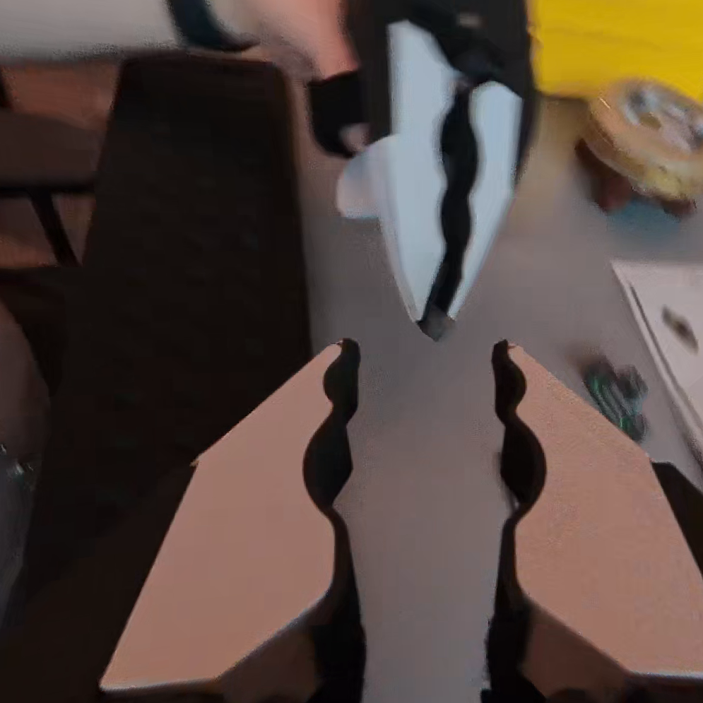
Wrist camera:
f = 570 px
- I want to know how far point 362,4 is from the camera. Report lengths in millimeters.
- about 205 millimeters
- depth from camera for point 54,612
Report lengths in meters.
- about 0.074 meters
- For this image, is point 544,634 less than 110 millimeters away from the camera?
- yes
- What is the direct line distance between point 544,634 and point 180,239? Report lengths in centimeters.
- about 26.2 centimeters
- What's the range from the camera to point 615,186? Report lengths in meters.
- about 0.367 meters
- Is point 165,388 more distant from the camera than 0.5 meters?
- no
